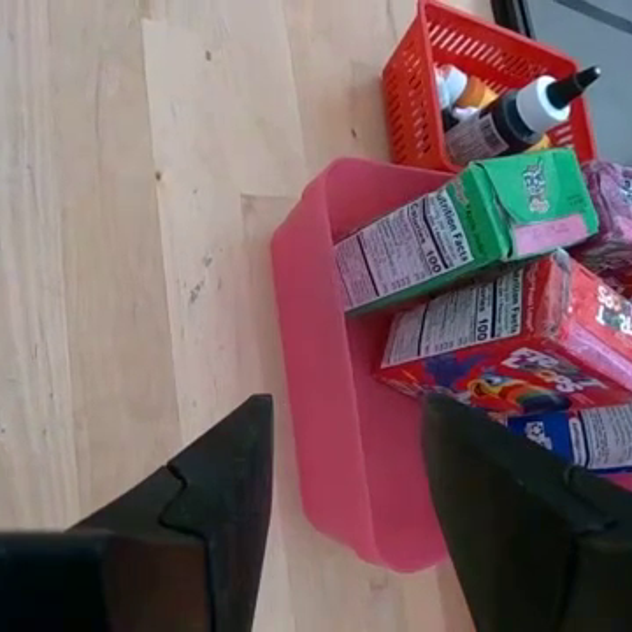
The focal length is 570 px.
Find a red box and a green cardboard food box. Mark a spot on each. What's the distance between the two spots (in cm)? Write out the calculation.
Red box: at (527, 343), depth ≈ 23.7 cm
Green cardboard food box: at (511, 211), depth ≈ 22.9 cm
Gap in the image plane ≈ 5.4 cm
Depth gap = 23.7 − 22.9 = 0.8 cm
Distance = √(gap in the image plane² + depth gap²) = √(5.4² + 0.8²) = 5.5 cm
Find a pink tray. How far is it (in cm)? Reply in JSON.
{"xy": [355, 420], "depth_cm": 23.6}
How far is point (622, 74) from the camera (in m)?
2.275
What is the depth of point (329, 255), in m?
0.248
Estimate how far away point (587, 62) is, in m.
2.169
